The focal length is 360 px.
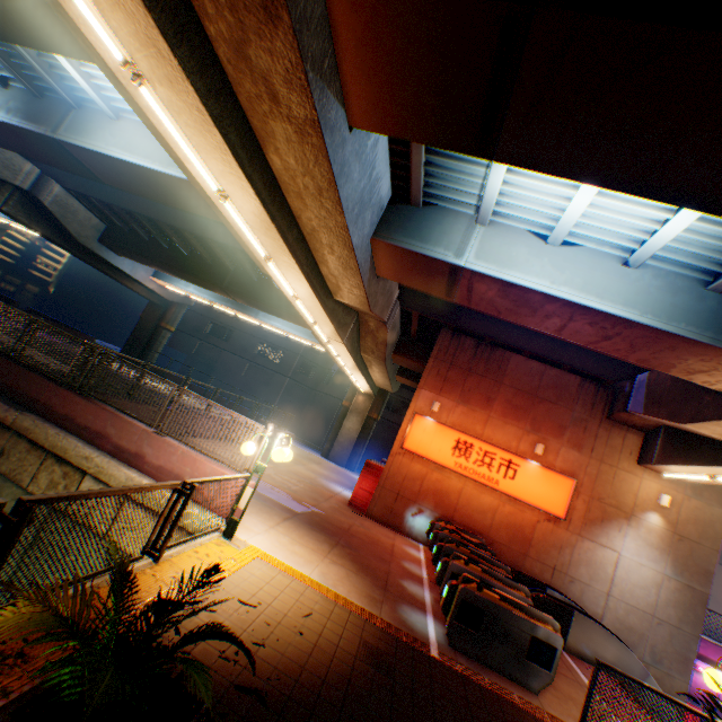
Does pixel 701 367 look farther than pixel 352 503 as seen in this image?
No

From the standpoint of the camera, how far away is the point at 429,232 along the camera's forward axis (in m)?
9.32

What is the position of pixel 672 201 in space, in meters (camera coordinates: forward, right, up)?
(5.13, 4.43, 2.27)

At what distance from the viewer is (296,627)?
5.25 m

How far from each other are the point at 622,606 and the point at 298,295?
1599 cm

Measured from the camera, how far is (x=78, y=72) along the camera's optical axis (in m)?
10.4

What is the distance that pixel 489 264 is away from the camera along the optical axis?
8.89 meters

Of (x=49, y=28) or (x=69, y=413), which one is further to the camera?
(x=69, y=413)

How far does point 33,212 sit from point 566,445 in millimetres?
32082

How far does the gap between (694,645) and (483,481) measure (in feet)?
28.1

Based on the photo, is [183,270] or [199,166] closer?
[199,166]

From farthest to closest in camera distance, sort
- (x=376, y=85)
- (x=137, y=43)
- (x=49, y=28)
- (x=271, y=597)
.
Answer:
(x=49, y=28), (x=271, y=597), (x=376, y=85), (x=137, y=43)

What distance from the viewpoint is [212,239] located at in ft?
64.3

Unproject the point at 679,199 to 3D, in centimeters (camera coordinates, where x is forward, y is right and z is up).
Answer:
(505, 446, 227)

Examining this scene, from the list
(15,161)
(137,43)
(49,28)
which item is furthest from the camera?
(15,161)

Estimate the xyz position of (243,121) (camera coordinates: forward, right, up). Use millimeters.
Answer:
(5895, -1925, 3914)

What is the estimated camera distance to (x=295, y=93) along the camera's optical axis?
5.05 metres

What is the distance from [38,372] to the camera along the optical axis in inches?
375

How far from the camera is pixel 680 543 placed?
13297mm

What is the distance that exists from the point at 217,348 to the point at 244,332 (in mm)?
3915

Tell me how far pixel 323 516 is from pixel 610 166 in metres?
11.4

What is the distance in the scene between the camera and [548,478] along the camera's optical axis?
14234mm

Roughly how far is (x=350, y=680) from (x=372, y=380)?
21.7 metres
